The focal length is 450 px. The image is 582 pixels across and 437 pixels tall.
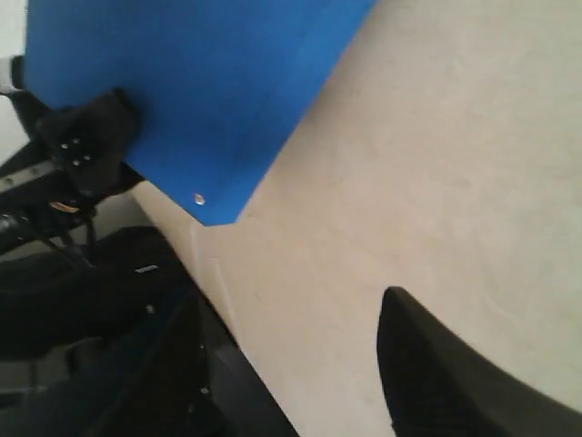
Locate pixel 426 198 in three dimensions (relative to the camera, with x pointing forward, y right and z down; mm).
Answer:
(210, 64, -1)

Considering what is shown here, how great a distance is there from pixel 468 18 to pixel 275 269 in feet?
0.852

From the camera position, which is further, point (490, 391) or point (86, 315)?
point (86, 315)

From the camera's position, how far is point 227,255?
481 millimetres

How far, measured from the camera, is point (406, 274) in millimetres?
234

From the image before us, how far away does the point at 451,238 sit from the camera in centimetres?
20.2

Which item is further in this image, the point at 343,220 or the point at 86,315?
the point at 86,315

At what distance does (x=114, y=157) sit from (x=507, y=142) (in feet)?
0.565

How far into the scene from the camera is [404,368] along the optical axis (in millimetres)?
94

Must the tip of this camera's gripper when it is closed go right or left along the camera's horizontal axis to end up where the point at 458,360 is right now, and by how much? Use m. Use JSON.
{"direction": "right", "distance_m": 0.031}

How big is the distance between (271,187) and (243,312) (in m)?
0.189

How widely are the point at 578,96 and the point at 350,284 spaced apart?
0.173 meters

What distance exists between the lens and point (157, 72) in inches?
7.68

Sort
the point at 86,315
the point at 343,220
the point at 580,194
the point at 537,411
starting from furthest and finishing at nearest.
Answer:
the point at 86,315 → the point at 343,220 → the point at 580,194 → the point at 537,411

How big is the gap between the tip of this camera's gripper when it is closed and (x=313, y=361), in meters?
0.257

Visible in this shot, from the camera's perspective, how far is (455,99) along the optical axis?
0.183m

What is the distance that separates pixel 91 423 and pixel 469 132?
165 millimetres

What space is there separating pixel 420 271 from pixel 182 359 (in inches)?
6.03

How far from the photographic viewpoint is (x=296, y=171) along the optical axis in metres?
0.309

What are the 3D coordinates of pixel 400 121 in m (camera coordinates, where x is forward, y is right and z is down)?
(0.212, 0.052, -0.037)

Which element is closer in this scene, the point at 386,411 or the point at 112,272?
the point at 386,411

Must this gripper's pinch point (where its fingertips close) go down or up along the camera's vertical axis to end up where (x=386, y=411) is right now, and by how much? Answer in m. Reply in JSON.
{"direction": "down", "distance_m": 0.100}

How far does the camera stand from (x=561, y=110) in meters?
0.149

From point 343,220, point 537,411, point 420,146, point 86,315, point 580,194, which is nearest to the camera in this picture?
point 537,411

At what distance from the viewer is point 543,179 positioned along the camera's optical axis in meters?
0.159

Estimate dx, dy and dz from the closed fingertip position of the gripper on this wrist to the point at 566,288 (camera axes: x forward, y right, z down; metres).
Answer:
(0.040, 0.098, -0.001)

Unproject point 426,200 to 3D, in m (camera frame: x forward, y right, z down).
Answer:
(0.210, 0.064, 0.000)
